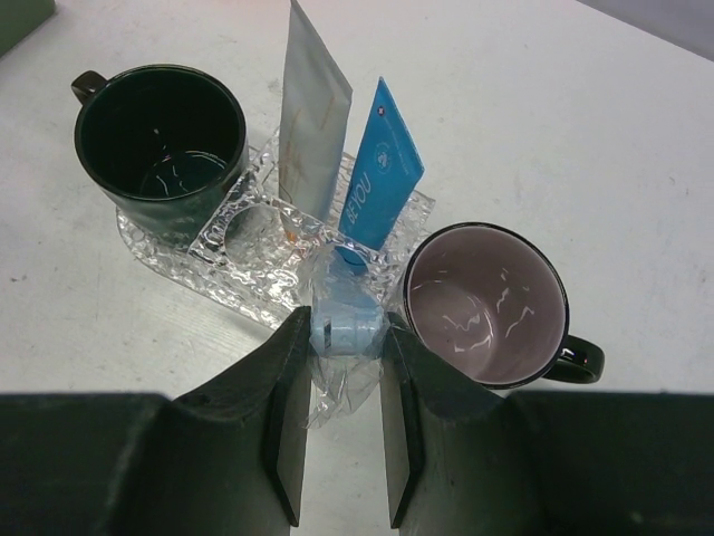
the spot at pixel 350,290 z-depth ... 15 cm
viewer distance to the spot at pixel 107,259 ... 30 cm
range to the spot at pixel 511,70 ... 40 cm
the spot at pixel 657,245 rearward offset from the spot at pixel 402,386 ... 27 cm
